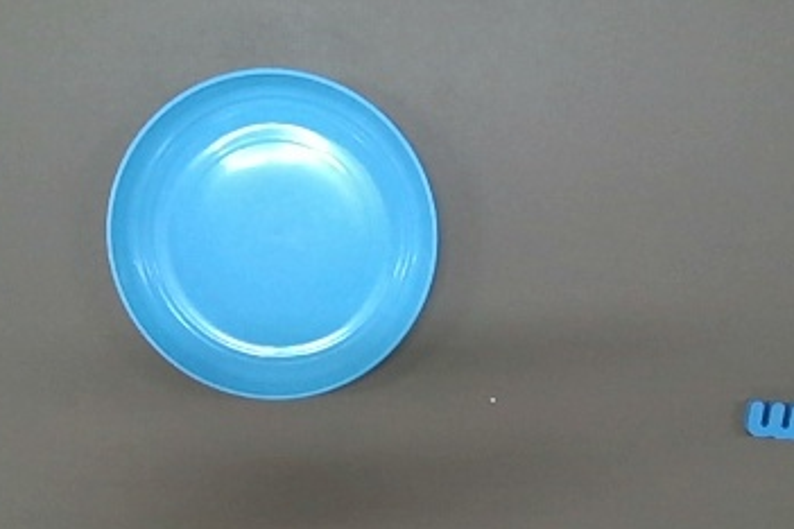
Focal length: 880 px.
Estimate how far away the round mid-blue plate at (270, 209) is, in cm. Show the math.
Actual span ≈ 19.7 cm
Edge pixels: (271, 68), (271, 396)
Span in the image = 396 − 68 = 328 px
Distance from the camera = focal length × actual span ÷ span in the image = 880 × 19.7 ÷ 328 = 52.9 cm
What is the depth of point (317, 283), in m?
0.547
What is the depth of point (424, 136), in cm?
53.6
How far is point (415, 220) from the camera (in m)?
0.531
